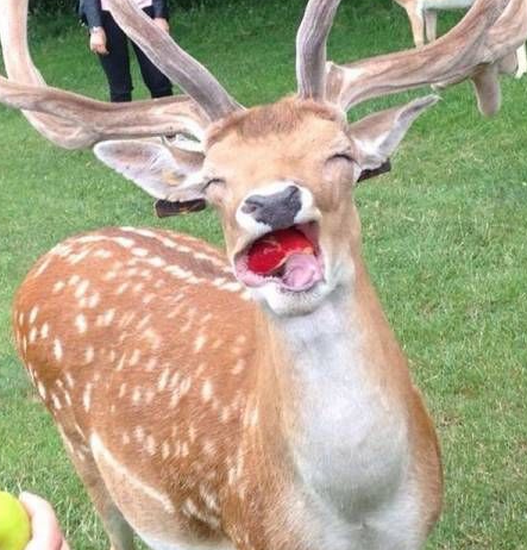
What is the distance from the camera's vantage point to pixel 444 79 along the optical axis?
113 inches

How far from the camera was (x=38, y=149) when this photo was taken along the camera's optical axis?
35.9ft

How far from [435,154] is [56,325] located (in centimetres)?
500

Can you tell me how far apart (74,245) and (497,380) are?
1798 millimetres

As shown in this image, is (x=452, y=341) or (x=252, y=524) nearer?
(x=252, y=524)

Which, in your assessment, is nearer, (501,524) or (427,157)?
(501,524)

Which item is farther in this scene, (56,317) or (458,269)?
(458,269)

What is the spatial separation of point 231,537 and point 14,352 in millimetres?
3206

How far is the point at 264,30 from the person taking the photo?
15053 millimetres

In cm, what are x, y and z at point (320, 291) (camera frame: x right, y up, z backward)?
(11, -3, -245)

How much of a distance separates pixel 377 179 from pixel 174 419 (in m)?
4.87

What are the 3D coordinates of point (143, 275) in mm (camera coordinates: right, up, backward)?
(-358, -2, -3743)

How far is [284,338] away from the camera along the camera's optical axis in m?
2.61

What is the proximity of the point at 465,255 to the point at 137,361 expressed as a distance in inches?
121

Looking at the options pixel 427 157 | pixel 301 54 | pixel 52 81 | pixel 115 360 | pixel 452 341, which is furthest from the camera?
pixel 52 81

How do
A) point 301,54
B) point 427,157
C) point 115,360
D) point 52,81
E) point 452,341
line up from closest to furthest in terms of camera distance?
point 301,54 → point 115,360 → point 452,341 → point 427,157 → point 52,81

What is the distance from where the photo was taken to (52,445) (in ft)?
16.4

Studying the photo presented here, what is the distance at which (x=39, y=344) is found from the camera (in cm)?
381

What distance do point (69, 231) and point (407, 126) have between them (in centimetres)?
551

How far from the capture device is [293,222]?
2329 millimetres

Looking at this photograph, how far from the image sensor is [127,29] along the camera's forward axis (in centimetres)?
275

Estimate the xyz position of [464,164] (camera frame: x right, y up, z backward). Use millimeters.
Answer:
(1263, 692, -7940)

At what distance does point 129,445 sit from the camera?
11.3 feet
